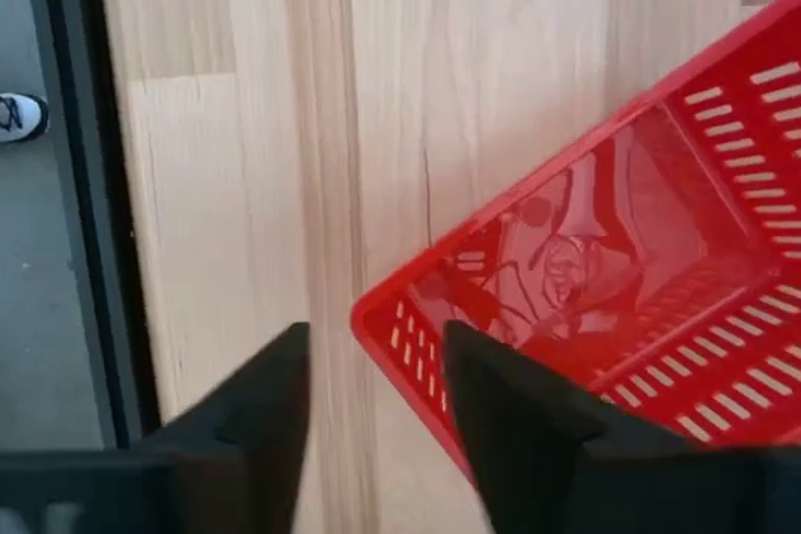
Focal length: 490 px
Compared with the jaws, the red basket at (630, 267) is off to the right.
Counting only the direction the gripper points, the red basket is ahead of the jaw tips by 8.8 cm.
